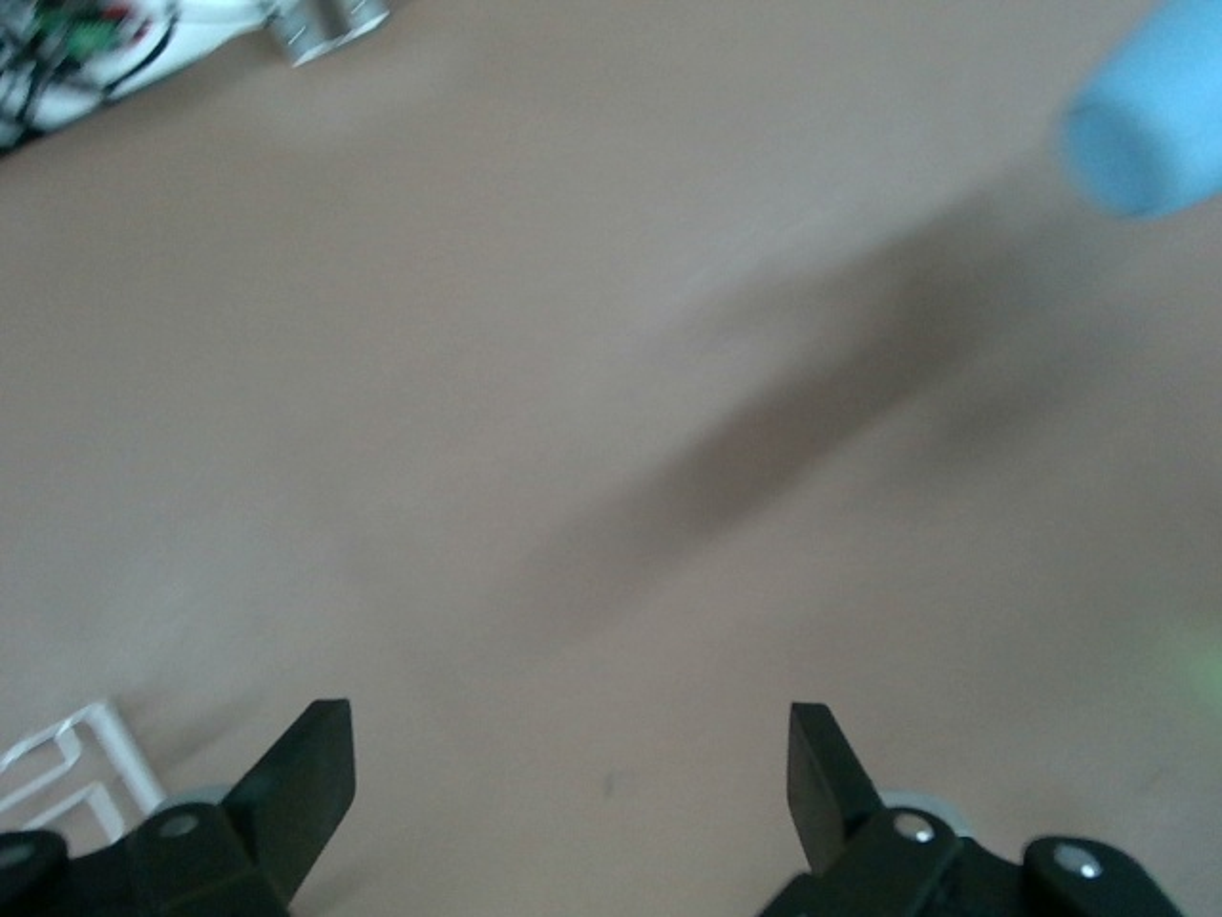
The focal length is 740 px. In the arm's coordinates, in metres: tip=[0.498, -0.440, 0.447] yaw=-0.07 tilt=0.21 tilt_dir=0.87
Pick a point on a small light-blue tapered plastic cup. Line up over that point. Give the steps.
Small light-blue tapered plastic cup: at (1142, 125)
Spot straight below the gripper: (538, 589)
Error right in the image: about 0.299 m
Error up in the image: about 0.243 m
Image right, in the arm's axes = (cos(yaw), sin(yaw)) = (cos(-0.07), sin(-0.07)) = (0.998, -0.070)
Image up, in the arm's axes = (-sin(yaw), cos(yaw)) = (0.070, 0.998)
Move = error right * image right + error up * image up = 0.299 * (0.998, -0.070) + 0.243 * (0.070, 0.998) = (0.315, 0.222) m
Goal = tip + move = (0.498, -0.440) + (0.315, 0.222) = (0.813, -0.218) m
Length of the move = sqrt(0.315^2 + 0.222^2) = 0.385 m
Already lined up (within 0.02 m)? 0.385 >= 0.02, so no
